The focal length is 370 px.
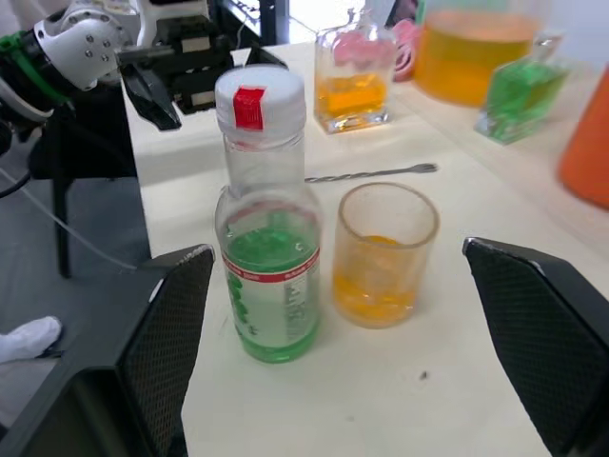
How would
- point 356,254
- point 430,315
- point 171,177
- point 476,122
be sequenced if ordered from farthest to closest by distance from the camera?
point 476,122 → point 171,177 → point 430,315 → point 356,254

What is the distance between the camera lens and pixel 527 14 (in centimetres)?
48.4

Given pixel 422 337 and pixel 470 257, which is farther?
pixel 422 337

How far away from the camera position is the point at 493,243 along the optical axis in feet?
0.31

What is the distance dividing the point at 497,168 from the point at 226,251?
0.38 meters

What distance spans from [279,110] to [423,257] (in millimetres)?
144

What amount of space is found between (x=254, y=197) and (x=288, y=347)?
0.12m

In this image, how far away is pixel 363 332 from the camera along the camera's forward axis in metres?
0.29

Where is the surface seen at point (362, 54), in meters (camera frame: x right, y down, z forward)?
(0.068, -0.203, 0.448)

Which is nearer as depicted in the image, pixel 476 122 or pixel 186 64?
pixel 186 64

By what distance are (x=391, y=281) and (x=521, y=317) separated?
0.575ft

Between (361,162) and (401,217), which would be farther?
(361,162)

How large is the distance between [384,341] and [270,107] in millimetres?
206

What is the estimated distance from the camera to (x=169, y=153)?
1.477 ft

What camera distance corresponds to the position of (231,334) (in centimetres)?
28.2

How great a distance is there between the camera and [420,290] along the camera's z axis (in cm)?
31.9

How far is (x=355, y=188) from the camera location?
0.27 meters

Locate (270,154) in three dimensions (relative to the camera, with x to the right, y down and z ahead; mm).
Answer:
(-15, -31, 167)

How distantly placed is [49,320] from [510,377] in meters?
1.31

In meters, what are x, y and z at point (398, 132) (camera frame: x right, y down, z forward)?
(0.125, -0.124, 0.507)

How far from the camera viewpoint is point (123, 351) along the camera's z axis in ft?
0.19

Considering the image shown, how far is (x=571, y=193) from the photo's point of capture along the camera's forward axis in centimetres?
41.4

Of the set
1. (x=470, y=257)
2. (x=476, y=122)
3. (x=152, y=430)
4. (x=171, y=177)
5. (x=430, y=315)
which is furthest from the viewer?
(x=476, y=122)
